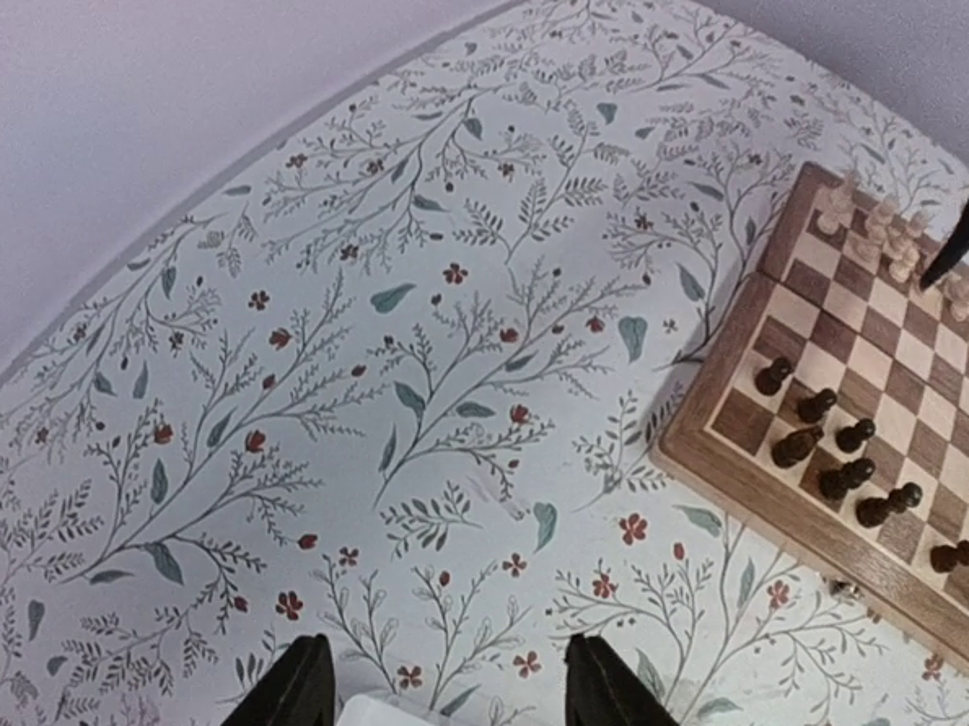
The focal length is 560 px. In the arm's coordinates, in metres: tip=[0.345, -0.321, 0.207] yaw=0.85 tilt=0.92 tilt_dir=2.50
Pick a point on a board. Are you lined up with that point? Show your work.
Board: at (863, 336)
Spot straight below the gripper: (490, 649)
Gap right in the picture ≈ 0.251 m
Gap up in the picture ≈ 0.159 m
Picture right, in the arm's axes = (cos(yaw), sin(yaw)) = (cos(0.85), sin(0.85)) = (0.660, 0.751)
Picture up, in the arm's axes = (-sin(yaw), cos(yaw)) = (-0.751, 0.660)
Move = gap right × picture right + gap up × picture up = 0.251 × (0.660, 0.751) + 0.159 × (-0.751, 0.660) = (0.046, 0.293) m
Target = tip + move = (0.345, -0.321) + (0.046, 0.293) = (0.391, -0.028) m
Distance to move = √(0.046² + 0.293²) = 0.297 m
Lined up (within 0.02 m)? 0.297 ≥ 0.02, so no
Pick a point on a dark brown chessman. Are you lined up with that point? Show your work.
Dark brown chessman: at (873, 510)
Spot straight below the gripper: (490, 649)
Gap right in the picture ≈ 0.214 m
Gap up in the picture ≈ 0.047 m
Picture right, in the arm's axes = (cos(yaw), sin(yaw)) = (cos(0.85), sin(0.85)) = (0.660, 0.751)
Picture up, in the arm's axes = (-sin(yaw), cos(yaw)) = (-0.751, 0.660)
Move = gap right × picture right + gap up × picture up = 0.214 × (0.660, 0.751) + 0.047 × (-0.751, 0.660) = (0.106, 0.192) m
Target = tip + move = (0.345, -0.321) + (0.106, 0.192) = (0.451, -0.129) m
Distance to move = √(0.106² + 0.192²) = 0.219 m
Lined up (within 0.02 m)? 0.219 ≥ 0.02, so no
